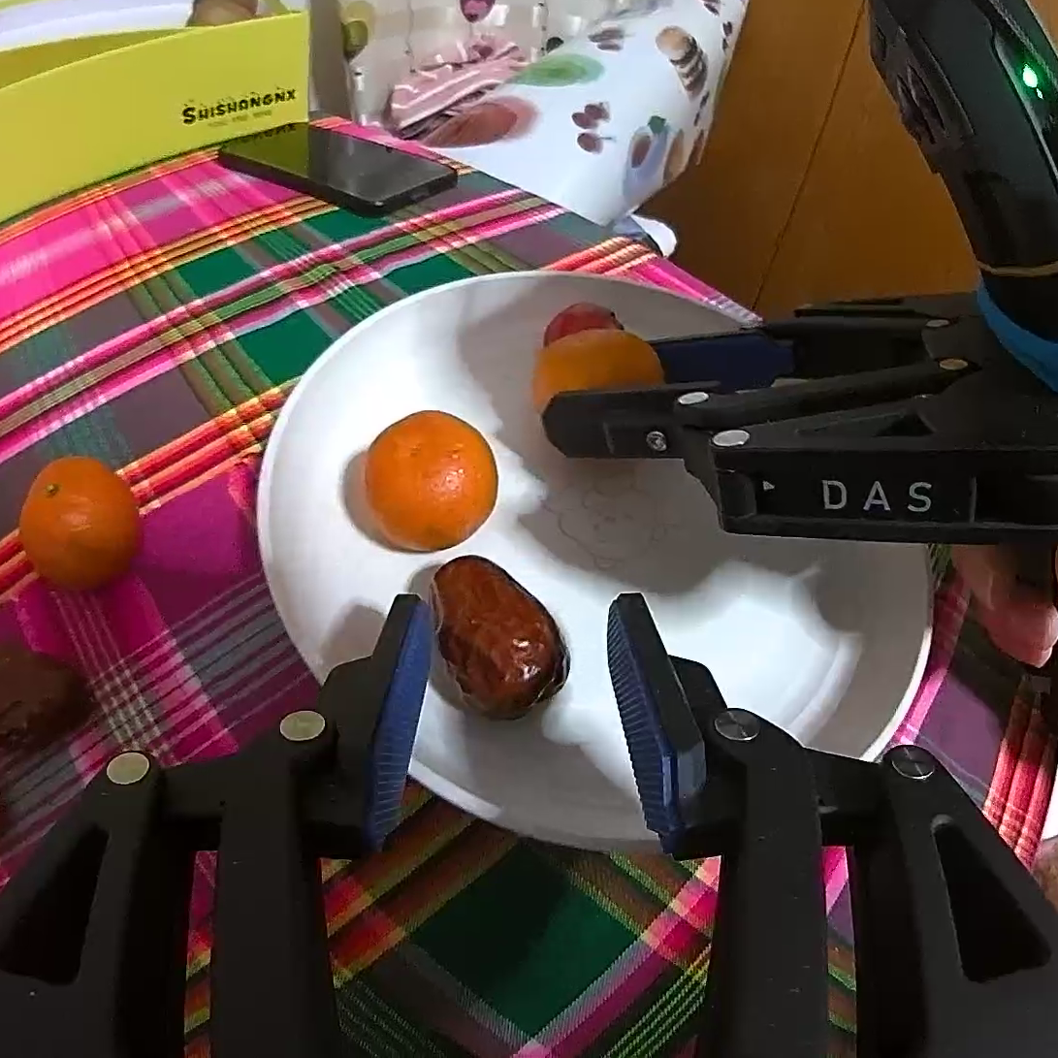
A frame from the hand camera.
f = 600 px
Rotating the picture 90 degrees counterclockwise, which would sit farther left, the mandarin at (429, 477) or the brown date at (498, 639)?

the mandarin

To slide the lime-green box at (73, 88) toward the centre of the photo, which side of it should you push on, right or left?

left

